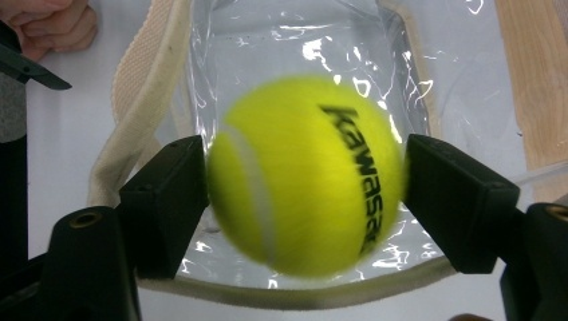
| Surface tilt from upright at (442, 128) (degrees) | 90° |
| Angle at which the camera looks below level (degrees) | 83° |
